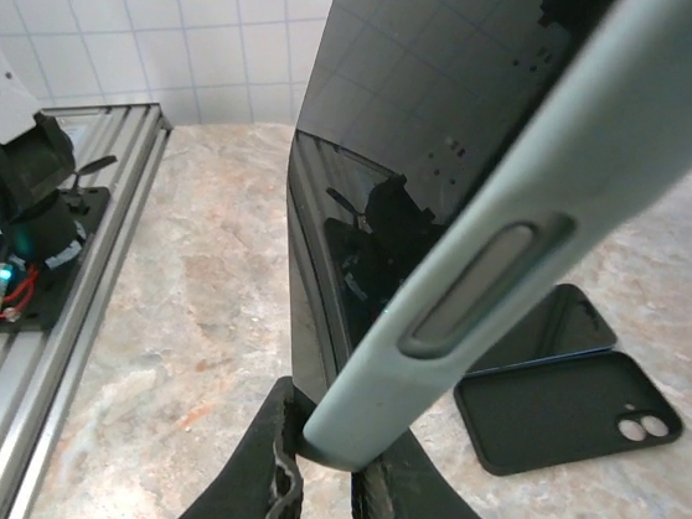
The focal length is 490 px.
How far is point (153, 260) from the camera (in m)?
0.487
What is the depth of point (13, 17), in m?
0.640
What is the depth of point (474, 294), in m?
0.048
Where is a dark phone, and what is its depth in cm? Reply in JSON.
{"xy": [563, 328], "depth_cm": 40.3}
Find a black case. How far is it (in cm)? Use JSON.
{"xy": [532, 416], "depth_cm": 35.3}
